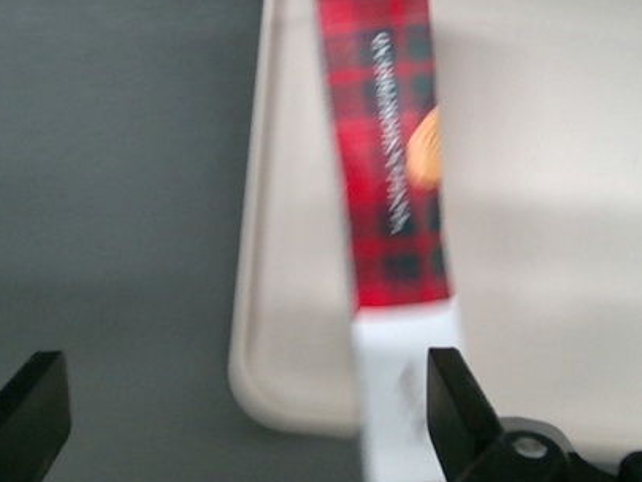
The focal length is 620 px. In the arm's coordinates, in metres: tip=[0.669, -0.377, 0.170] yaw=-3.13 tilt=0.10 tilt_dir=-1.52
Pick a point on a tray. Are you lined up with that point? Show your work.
Tray: at (617, 67)
Going straight down, the gripper lands at: (265, 232)
Error right in the image ≈ 0.185 m
Error up in the image ≈ 0.085 m
Image right, in the arm's axes = (cos(yaw), sin(yaw)) = (cos(-3.13), sin(-3.13)) = (-1.000, -0.012)
Image up, in the arm's axes = (-sin(yaw), cos(yaw)) = (0.012, -1.000)
Move = error right × image right + error up × image up = 0.185 × (-1.000, -0.012) + 0.085 × (0.012, -1.000) = (-0.184, -0.087) m
Target = tip + move = (0.669, -0.377) + (-0.184, -0.087) = (0.485, -0.464) m
Length of the move = √((-0.184)² + (-0.087)²) = 0.204 m
Lined up (within 0.02 m)? 0.204 ≥ 0.02, so no
